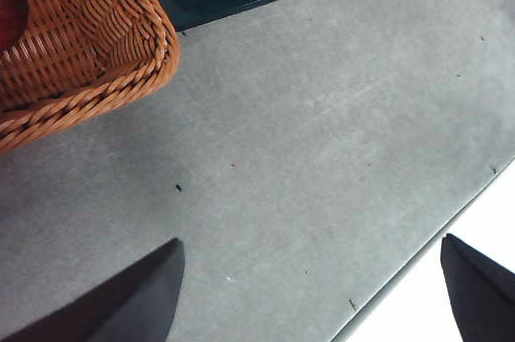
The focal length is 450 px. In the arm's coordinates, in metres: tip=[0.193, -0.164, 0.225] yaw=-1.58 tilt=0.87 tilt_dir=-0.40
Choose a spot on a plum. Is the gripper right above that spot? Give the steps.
Plum: pixel (0, 6)
Where the gripper would land: (184, 306)
Offset right in the image ≈ -0.125 m
Offset up in the image ≈ 0.142 m
Image right, in the arm's axes = (cos(yaw), sin(yaw)) = (cos(-1.58), sin(-1.58)) = (-0.009, -1.000)
Image up, in the arm's axes = (-sin(yaw), cos(yaw)) = (1.000, -0.009)
Move = offset right × image right + offset up × image up = -0.125 × (-0.009, -1.000) + 0.142 × (1.000, -0.009) = (0.143, 0.124) m
Target = tip + move = (0.193, -0.164) + (0.143, 0.124) = (0.336, -0.040) m
Distance to move = √(0.143² + 0.124²) = 0.189 m
Lined up (within 0.02 m)? 0.189 ≥ 0.02, so no
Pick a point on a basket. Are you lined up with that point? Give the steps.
Basket: pixel (88, 52)
Where the gripper would land: (184, 306)
Offset right in the image ≈ -0.085 m
Offset up in the image ≈ 0.157 m
Image right, in the arm's axes = (cos(yaw), sin(yaw)) = (cos(-1.58), sin(-1.58)) = (-0.009, -1.000)
Image up, in the arm's axes = (-sin(yaw), cos(yaw)) = (1.000, -0.009)
Move = offset right × image right + offset up × image up = -0.085 × (-0.009, -1.000) + 0.157 × (1.000, -0.009) = (0.158, 0.084) m
Target = tip + move = (0.193, -0.164) + (0.158, 0.084) = (0.351, -0.080) m
Distance to move = √(0.158² + 0.084²) = 0.179 m
Lined up (within 0.02 m)? 0.179 ≥ 0.02, so no
